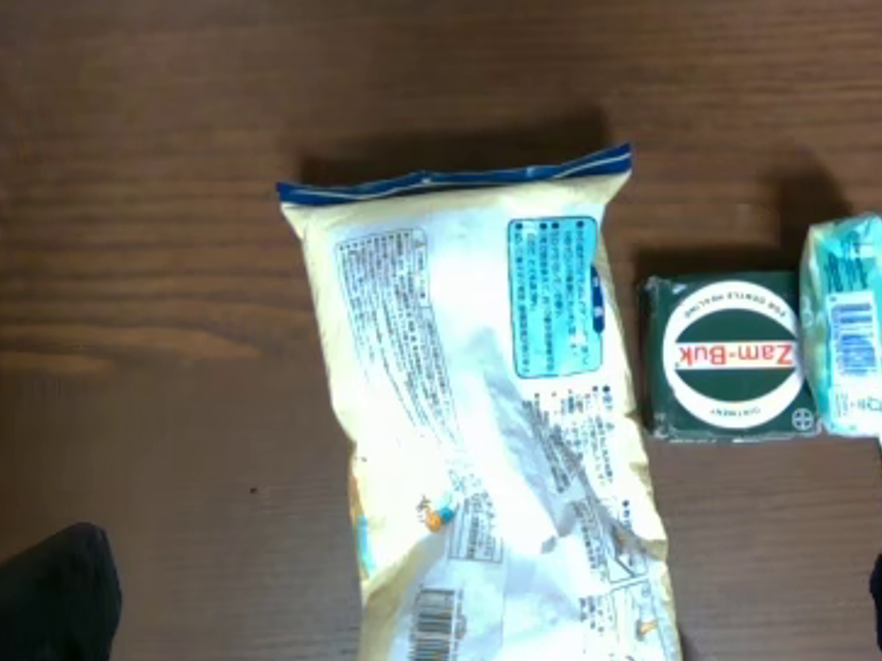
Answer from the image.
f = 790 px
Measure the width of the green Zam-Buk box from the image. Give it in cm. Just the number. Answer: 5.6
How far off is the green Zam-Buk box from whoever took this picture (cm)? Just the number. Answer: 29.6
